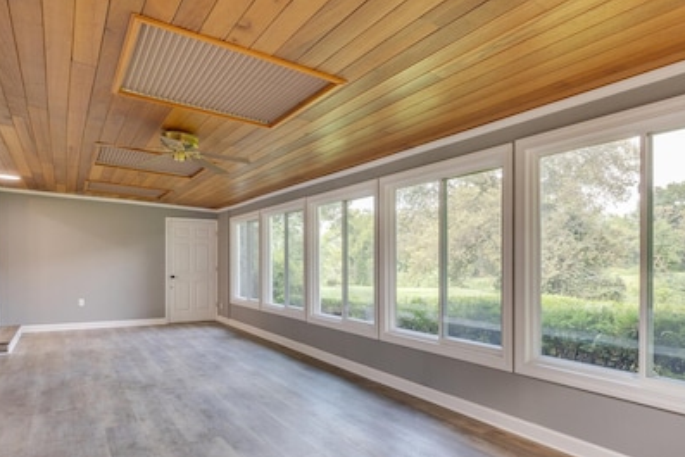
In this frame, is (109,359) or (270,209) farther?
(270,209)

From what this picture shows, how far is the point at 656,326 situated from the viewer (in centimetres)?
246

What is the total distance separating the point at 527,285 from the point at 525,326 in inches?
11.8

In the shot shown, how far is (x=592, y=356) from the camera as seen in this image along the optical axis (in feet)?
9.04

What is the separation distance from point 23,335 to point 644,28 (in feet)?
28.4

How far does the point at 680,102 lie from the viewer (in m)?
2.38

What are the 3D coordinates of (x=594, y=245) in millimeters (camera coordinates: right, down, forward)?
(1662, 122, 2824)

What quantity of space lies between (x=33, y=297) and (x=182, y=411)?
18.2ft

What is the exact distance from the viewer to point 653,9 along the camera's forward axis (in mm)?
1949

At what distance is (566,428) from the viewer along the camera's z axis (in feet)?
8.94

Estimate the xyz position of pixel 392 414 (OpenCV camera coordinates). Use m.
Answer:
(0.42, 1.53, 3.48)

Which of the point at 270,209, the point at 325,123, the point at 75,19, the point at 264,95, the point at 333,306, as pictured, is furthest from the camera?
the point at 270,209

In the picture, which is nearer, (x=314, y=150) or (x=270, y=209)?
(x=314, y=150)

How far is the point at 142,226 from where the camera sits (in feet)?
28.1

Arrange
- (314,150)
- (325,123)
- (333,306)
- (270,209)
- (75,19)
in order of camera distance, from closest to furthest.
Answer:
(75,19) → (325,123) → (314,150) → (333,306) → (270,209)

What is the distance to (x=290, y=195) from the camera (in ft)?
21.2

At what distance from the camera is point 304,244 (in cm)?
598

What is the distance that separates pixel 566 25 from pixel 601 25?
6.3 inches

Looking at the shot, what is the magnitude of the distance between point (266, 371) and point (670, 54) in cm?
440

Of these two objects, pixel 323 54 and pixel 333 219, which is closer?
pixel 323 54

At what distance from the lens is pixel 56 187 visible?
24.1 ft

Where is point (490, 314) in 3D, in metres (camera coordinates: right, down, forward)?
(1.20, 0.70, 3.45)

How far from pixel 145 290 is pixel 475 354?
6.93 meters
